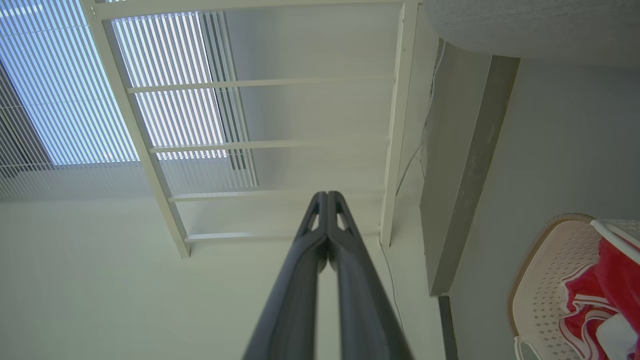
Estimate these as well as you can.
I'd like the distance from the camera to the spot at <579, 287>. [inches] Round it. Approximately 15 in
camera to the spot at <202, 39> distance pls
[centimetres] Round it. Approximately 75 cm
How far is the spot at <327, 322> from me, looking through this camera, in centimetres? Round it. Approximately 93 cm
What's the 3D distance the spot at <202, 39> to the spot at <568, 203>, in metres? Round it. Approximately 1.02 m
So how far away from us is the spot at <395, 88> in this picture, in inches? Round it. Approximately 29 in
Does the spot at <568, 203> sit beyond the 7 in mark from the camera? Yes
